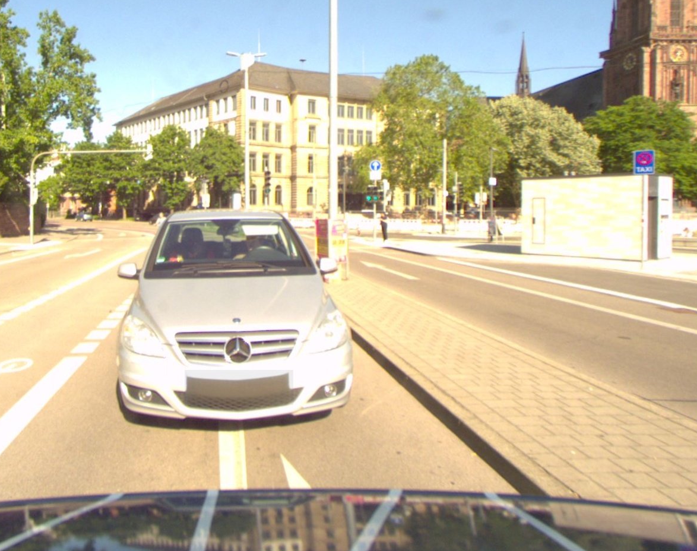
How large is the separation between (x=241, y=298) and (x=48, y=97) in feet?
111

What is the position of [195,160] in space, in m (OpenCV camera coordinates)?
(-19.52, -14.42, 65.11)

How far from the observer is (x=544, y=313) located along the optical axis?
10.3 metres

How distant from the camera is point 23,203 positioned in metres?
33.6

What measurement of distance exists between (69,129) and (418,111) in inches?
1796

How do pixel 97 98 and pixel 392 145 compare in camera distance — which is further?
pixel 392 145

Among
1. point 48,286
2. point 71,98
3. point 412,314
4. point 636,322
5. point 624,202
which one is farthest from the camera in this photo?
point 71,98

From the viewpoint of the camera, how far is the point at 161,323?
12.3ft

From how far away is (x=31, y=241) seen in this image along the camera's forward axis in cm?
2944

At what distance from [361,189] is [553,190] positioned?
55.2 m

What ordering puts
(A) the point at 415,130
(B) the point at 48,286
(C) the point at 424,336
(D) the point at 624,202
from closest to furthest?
(C) the point at 424,336
(B) the point at 48,286
(D) the point at 624,202
(A) the point at 415,130

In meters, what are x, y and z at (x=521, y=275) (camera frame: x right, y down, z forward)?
(4.34, -0.08, 16.23)

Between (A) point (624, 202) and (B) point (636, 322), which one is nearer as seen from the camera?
(B) point (636, 322)

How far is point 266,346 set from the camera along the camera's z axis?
3.63 meters

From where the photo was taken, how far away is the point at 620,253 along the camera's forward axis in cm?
2037

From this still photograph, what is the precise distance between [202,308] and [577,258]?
19.4 m

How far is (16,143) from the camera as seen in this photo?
27501 millimetres

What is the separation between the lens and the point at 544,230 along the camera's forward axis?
21.8 metres

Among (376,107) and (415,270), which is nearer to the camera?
(415,270)

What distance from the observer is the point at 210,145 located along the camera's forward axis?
64.9 meters

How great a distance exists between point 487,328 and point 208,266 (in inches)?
175

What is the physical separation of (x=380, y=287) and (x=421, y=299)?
5.60 feet

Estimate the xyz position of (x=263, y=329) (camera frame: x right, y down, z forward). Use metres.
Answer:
(-0.62, 0.37, 3.79)
